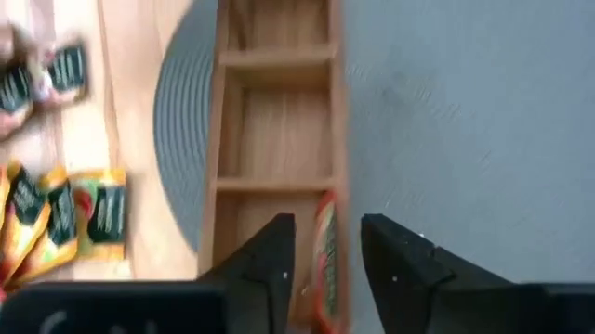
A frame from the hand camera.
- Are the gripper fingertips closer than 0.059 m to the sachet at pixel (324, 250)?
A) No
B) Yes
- B
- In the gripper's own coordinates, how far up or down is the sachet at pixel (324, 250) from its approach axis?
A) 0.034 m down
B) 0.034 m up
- A
